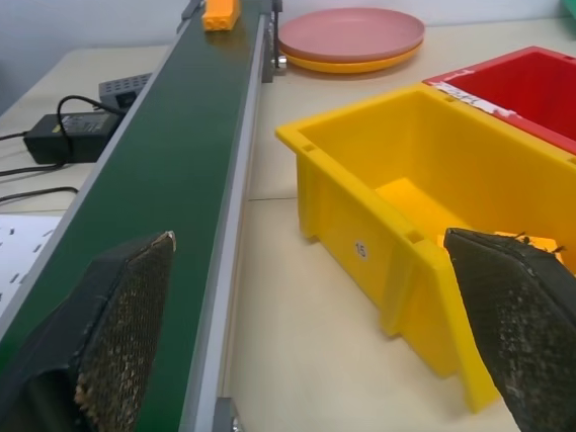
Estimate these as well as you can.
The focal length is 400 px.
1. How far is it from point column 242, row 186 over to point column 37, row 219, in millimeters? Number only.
168
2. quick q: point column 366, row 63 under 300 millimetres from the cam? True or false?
false
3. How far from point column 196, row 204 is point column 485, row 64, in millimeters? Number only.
249
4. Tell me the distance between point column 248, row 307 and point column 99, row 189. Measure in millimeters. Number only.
113
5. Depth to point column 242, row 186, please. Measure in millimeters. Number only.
224
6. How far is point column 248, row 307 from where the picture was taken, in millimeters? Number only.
246
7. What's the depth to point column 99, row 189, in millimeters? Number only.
231
